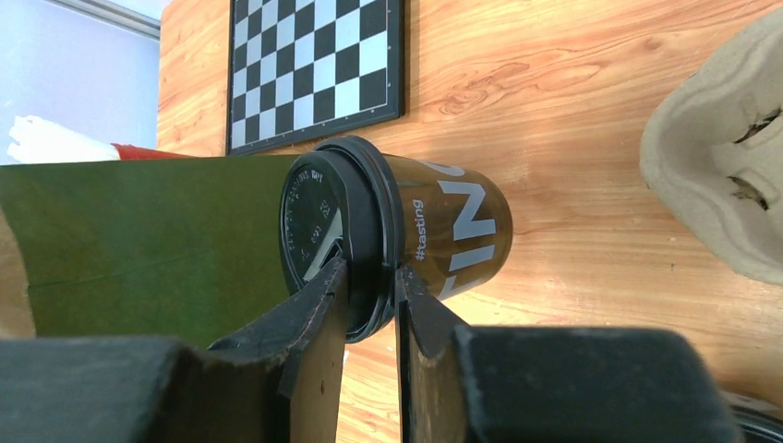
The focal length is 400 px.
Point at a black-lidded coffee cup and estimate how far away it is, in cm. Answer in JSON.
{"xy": [392, 211], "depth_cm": 14.5}
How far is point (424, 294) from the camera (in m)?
0.105
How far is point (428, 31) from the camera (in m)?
0.364
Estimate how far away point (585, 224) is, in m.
0.272
